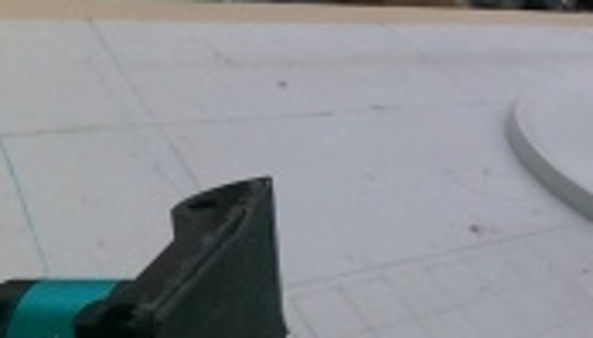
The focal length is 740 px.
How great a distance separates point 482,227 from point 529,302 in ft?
0.174

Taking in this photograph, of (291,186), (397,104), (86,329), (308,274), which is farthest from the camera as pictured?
(397,104)

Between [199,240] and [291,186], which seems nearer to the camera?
[199,240]

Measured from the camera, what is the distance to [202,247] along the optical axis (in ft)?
0.271

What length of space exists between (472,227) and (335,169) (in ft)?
0.235

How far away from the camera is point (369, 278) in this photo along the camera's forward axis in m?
0.288

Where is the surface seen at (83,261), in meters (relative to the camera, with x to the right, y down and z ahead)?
(-0.072, 0.032, 0.280)

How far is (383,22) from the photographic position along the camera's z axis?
555 mm

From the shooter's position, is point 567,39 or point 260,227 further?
point 567,39

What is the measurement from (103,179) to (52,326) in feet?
0.823

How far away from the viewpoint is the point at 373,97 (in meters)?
0.438

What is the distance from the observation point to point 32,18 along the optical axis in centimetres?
45.9

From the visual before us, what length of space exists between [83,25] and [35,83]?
83mm

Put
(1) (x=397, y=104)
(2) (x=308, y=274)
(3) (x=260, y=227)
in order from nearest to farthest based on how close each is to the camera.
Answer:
(3) (x=260, y=227)
(2) (x=308, y=274)
(1) (x=397, y=104)

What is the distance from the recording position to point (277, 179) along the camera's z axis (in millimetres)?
343

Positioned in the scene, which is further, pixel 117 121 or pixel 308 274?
pixel 117 121

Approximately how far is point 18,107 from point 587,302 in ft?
0.879

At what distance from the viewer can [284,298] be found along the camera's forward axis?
27.3 centimetres

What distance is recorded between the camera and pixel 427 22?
573 millimetres

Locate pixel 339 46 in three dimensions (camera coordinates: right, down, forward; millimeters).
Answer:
(30, -81, 498)

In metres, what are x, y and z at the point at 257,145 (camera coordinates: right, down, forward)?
(-0.017, -0.011, 0.368)

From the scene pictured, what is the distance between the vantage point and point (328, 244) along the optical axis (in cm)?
30.5

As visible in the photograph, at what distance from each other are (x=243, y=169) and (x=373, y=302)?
101 mm
